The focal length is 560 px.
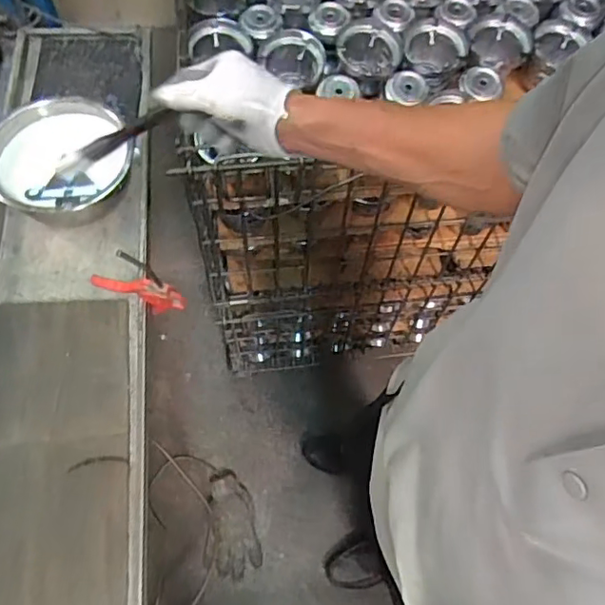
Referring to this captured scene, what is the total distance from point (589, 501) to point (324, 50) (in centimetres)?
71.5

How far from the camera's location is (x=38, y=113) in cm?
66.4

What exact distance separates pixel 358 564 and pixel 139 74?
41.24 inches

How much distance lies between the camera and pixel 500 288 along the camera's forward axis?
0.295m

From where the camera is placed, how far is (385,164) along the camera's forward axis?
18.65 inches

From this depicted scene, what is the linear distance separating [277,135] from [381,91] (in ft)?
1.251

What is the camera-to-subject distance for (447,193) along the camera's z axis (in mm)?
475

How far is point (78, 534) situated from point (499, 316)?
1.551 feet

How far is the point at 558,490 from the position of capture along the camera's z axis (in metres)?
0.234

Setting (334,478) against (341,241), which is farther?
(334,478)

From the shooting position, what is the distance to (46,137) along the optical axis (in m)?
0.667

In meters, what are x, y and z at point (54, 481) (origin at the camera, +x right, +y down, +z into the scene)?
(-0.251, 0.181, 0.565)

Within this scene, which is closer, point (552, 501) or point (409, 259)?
point (552, 501)

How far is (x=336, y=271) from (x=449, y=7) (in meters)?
0.439

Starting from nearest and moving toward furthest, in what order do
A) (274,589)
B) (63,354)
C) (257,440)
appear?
(63,354), (274,589), (257,440)

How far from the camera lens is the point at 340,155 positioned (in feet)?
1.569

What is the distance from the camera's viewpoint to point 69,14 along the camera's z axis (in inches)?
74.65

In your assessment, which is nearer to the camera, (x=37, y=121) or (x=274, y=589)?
(x=37, y=121)

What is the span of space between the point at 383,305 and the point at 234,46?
0.572 meters

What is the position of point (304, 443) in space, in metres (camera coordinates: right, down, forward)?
(0.006, 0.342, 1.352)

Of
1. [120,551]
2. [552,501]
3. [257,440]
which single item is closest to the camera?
[552,501]

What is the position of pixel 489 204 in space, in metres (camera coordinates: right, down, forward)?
(0.158, -0.083, 0.472)

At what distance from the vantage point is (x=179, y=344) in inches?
58.47
